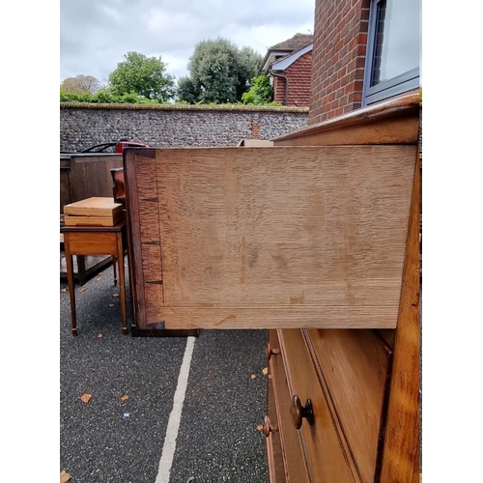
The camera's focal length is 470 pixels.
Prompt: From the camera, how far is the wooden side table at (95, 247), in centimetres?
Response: 316.2 cm

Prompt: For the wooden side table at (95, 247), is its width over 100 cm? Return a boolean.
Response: false

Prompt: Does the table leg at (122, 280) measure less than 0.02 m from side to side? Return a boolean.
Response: false

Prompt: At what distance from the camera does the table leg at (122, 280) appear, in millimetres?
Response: 3220 mm

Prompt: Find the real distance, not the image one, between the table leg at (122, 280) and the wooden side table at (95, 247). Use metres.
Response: 0.287 m

